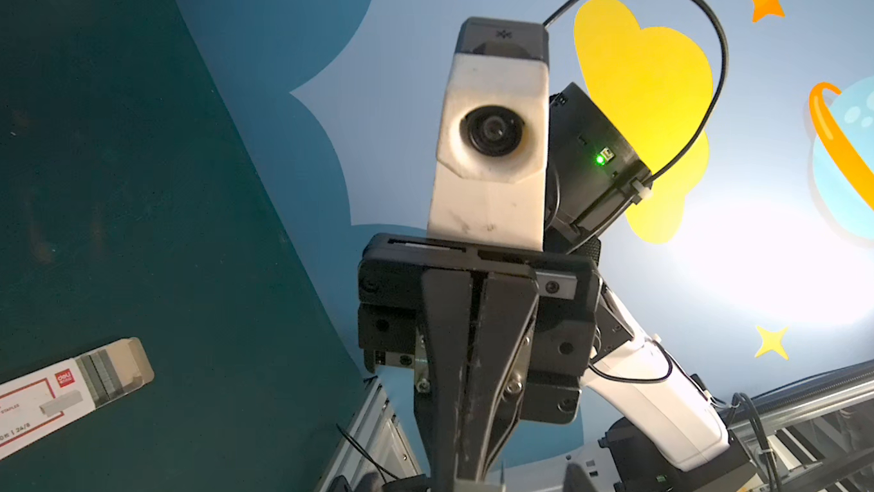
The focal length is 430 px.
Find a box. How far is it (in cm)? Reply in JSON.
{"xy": [0, 419], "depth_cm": 25.6}
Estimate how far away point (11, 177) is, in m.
0.321
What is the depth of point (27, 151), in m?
0.337
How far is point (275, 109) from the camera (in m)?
0.647
